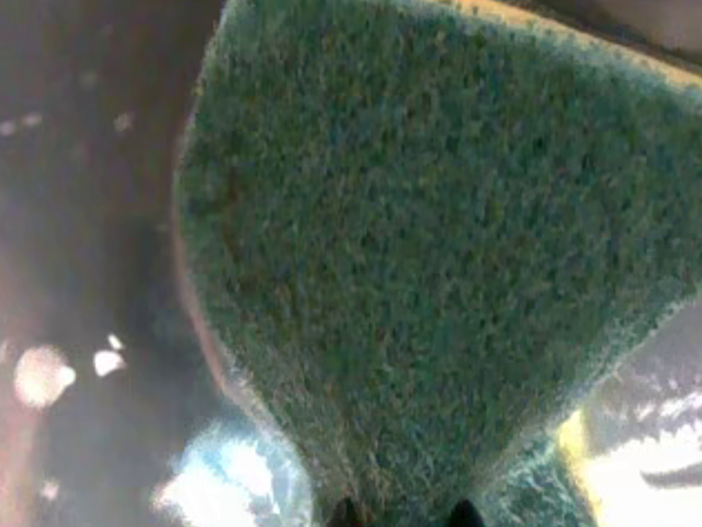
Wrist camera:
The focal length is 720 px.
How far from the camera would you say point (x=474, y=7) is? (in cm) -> approx. 8.2 cm
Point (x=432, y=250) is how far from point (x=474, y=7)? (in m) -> approx. 0.028 m
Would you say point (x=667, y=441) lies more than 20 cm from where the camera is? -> no
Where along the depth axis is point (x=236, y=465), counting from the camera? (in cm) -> approx. 10.2 cm
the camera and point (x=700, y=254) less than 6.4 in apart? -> yes
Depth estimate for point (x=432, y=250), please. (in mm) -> approx. 86 mm
